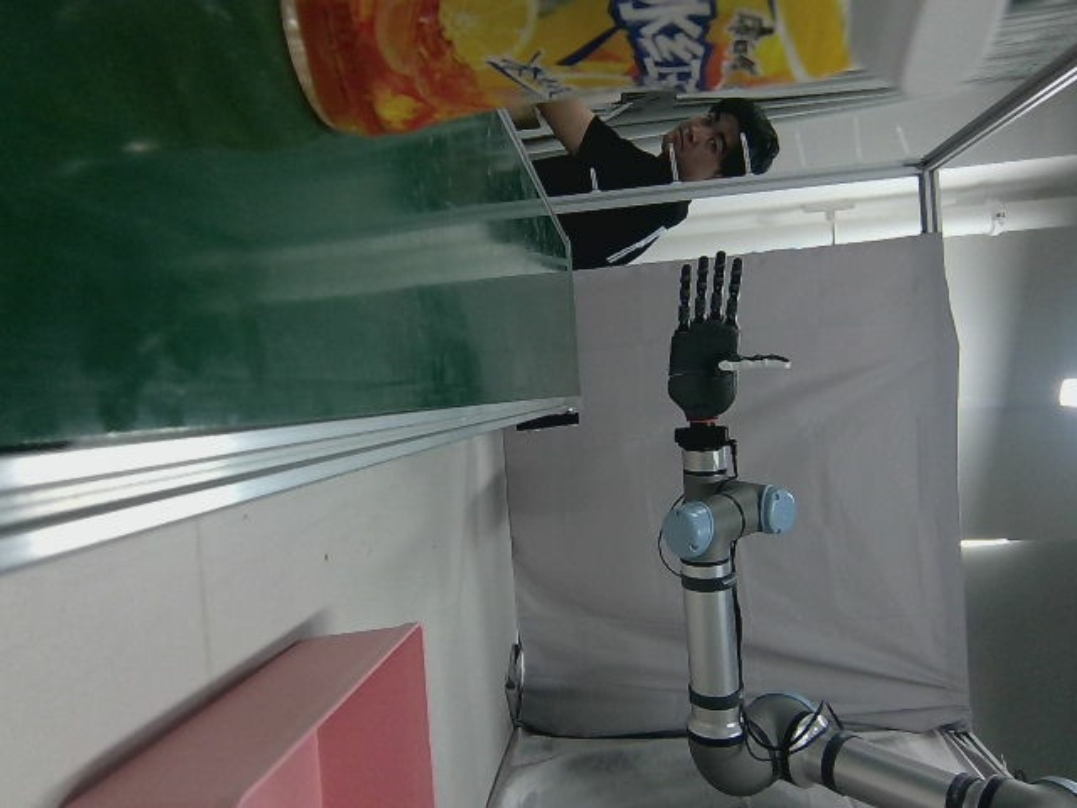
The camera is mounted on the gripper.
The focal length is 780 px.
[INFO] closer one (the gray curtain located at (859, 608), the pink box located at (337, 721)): pink box
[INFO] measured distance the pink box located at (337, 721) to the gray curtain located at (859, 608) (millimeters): 1255
